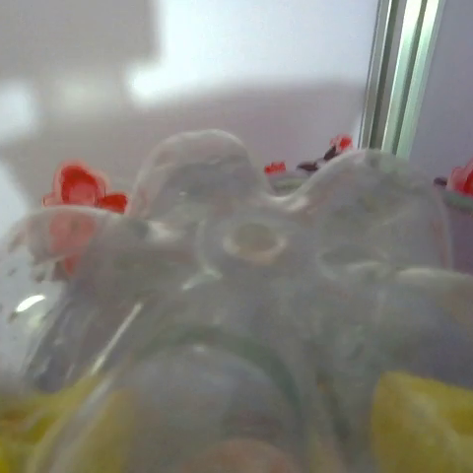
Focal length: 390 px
The distance separating the metal post at pixel column 401, row 80 from the fingertips is 315 millimetres.
